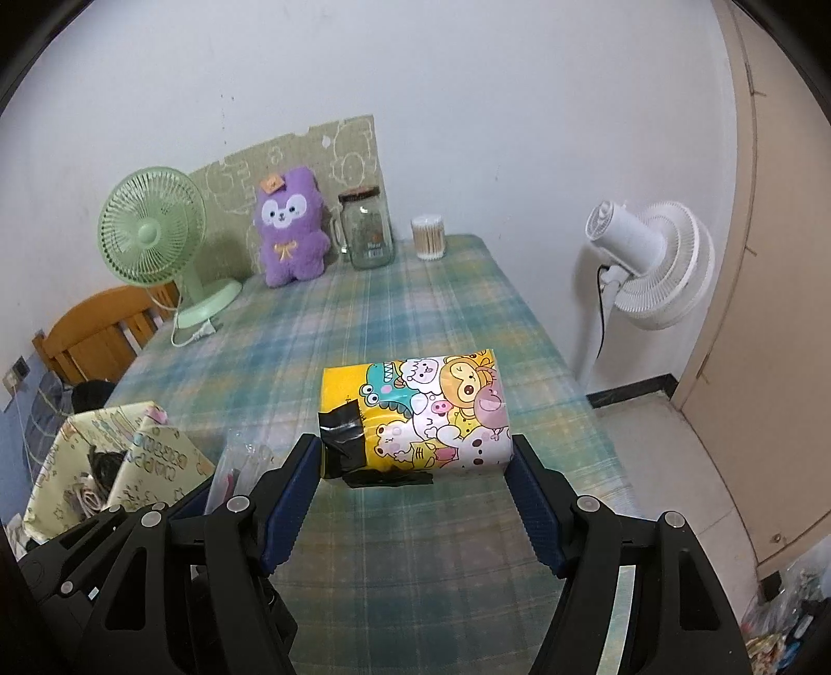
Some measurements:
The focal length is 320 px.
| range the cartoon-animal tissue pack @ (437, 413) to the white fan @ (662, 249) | 62.5 cm. |
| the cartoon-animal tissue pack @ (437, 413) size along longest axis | 7.1 cm. |
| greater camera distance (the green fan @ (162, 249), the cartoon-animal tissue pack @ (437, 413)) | The green fan. |
